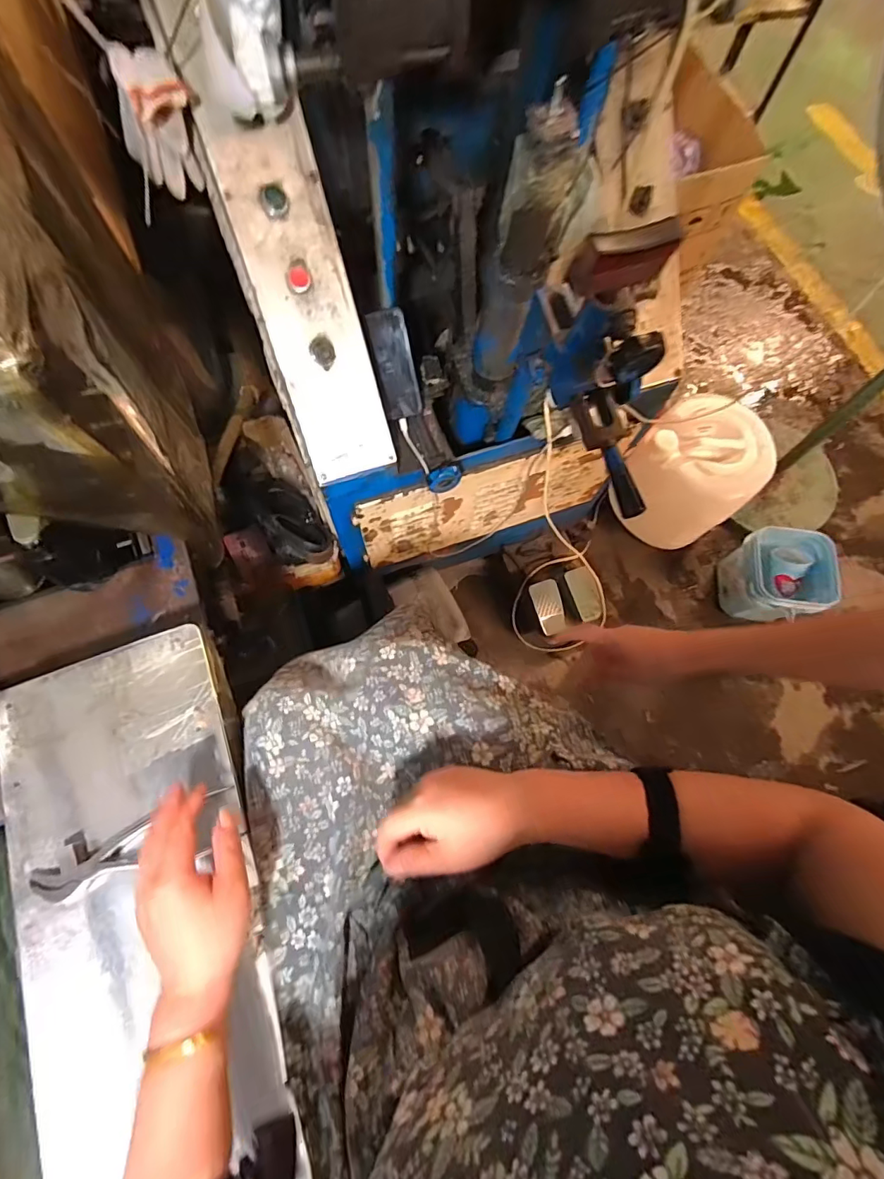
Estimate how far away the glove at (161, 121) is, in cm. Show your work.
Endpoints: (145, 47), (178, 200)
True span ≈ 18.6 cm
Span in the image = √((178 - 145)² + (200 - 47)²) = 157 px
Focal length ≈ 500 px
Distance from the camera = focal length · true span / span in the image = 500 · 18.6 / 157 = 59.2 cm
